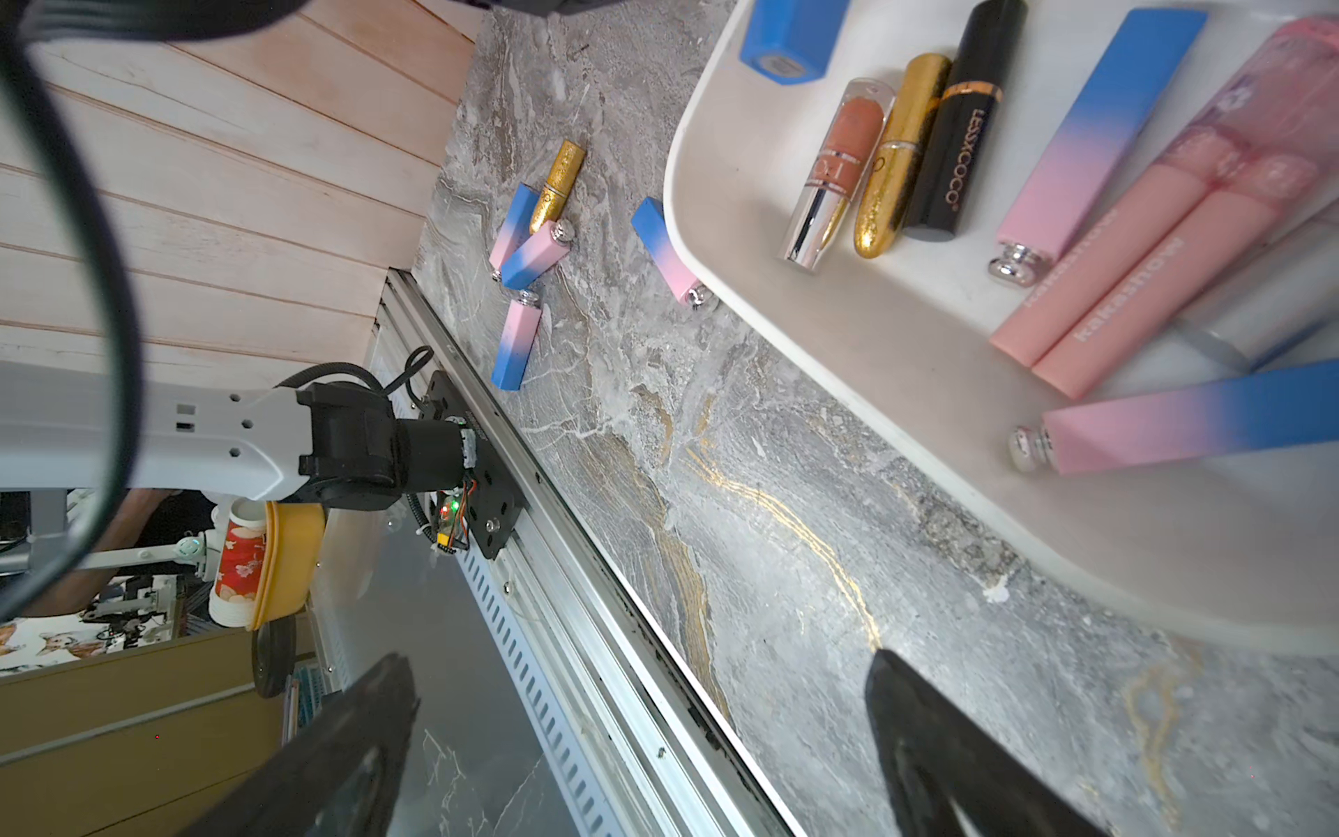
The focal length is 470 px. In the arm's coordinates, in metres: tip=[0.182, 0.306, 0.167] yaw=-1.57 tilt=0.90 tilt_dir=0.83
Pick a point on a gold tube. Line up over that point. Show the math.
Gold tube: at (895, 164)
Spot straight below the gripper: (883, 564)
Error right in the image ≈ 0.016 m
Error up in the image ≈ 0.157 m
Image right, in the arm's axes = (cos(yaw), sin(yaw)) = (cos(-1.57), sin(-1.57)) = (0.001, -1.000)
Image up, in the arm's axes = (-sin(yaw), cos(yaw)) = (1.000, 0.001)
Move = error right · image right + error up · image up = 0.016 · (0.001, -1.000) + 0.157 · (1.000, 0.001) = (0.157, -0.016) m
Target = tip + move = (0.182, 0.306) + (0.157, -0.016) = (0.339, 0.290) m
Length of the move = √(0.157² + (-0.016)²) = 0.158 m
Lined up to begin with (within 0.02 m)? 0.158 ≥ 0.02, so no
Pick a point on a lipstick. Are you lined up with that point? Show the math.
Lipstick: at (987, 44)
Spot straight below the gripper: (883, 564)
Error right in the image ≈ 0.049 m
Error up in the image ≈ 0.189 m
Image right, in the arm's axes = (cos(yaw), sin(yaw)) = (cos(-1.57), sin(-1.57)) = (0.001, -1.000)
Image up, in the arm's axes = (-sin(yaw), cos(yaw)) = (1.000, 0.001)
Move = error right · image right + error up · image up = 0.049 · (0.001, -1.000) + 0.189 · (1.000, 0.001) = (0.189, -0.049) m
Target = tip + move = (0.182, 0.306) + (0.189, -0.049) = (0.371, 0.257) m
Length of the move = √(0.189² + (-0.049)²) = 0.195 m
Lined up (within 0.02 m)? 0.195 ≥ 0.02, so no
